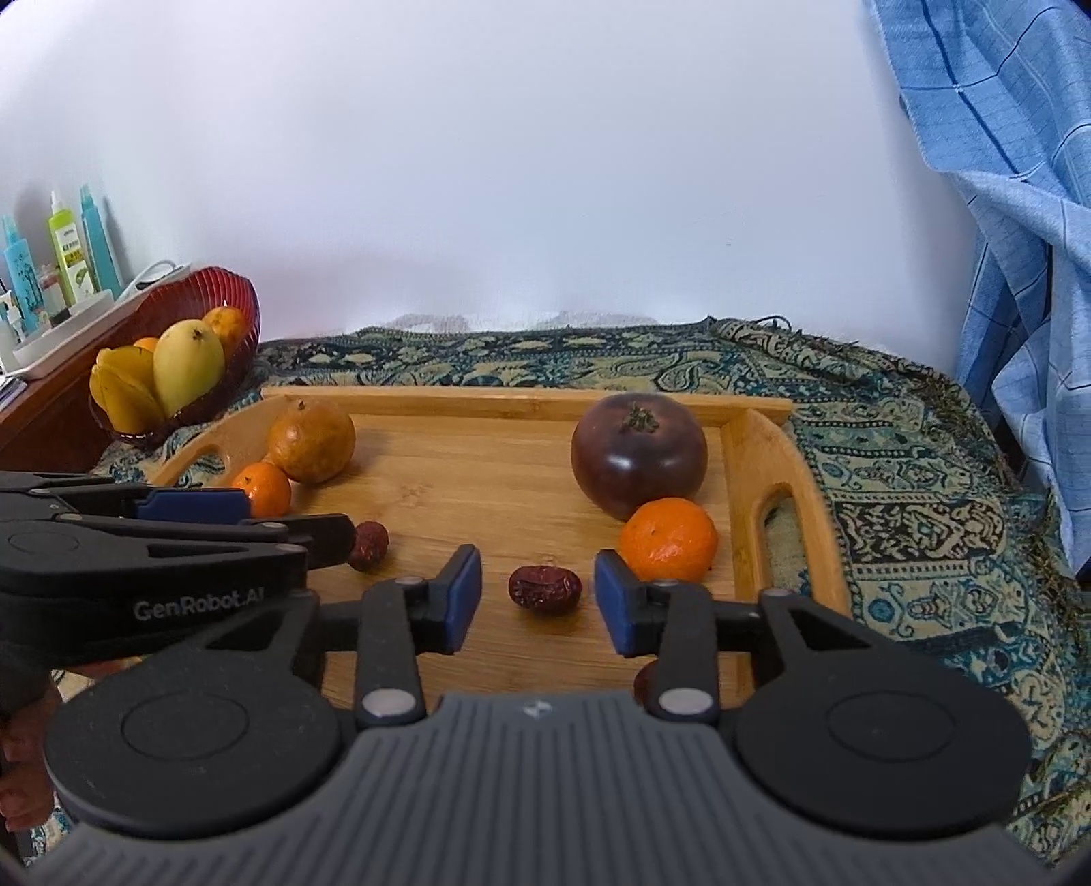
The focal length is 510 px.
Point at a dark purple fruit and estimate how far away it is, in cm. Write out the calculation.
Location: (543, 589)
Endpoints: (509, 590), (581, 590)
Size in pixels = 581 - 509 = 72 px
Physical size ≈ 2.8 cm
Distance = focal length * physical size / size in pixels = 510 * 2.8 / 72 = 19.8 cm
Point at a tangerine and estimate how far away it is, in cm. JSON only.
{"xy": [668, 540], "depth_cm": 18.7}
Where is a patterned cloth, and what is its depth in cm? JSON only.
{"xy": [952, 552], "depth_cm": 19.5}
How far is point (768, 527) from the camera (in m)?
0.230
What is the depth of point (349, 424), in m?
0.282
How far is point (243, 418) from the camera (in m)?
0.316
